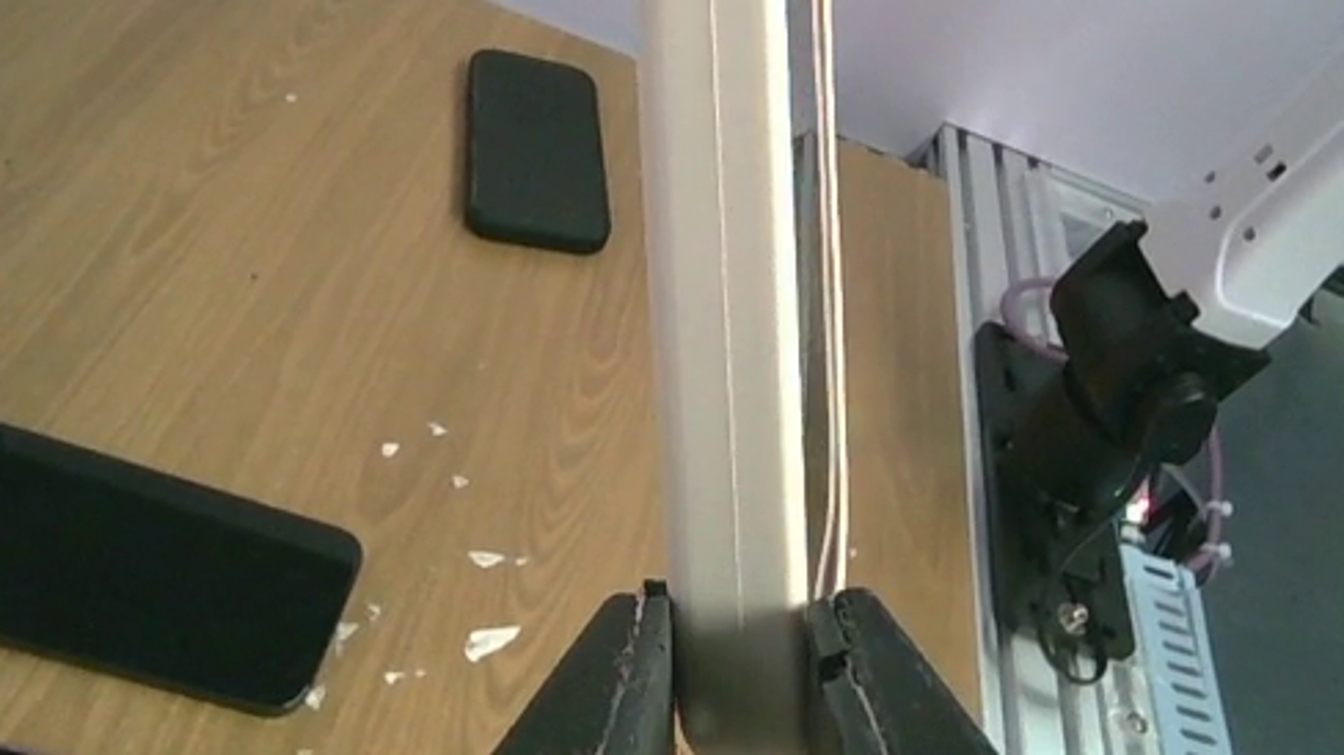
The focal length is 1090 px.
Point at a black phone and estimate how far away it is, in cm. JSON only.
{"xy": [28, 541], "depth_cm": 35.7}
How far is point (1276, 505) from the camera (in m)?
0.627
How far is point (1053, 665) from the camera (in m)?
0.485
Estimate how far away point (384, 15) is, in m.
0.645
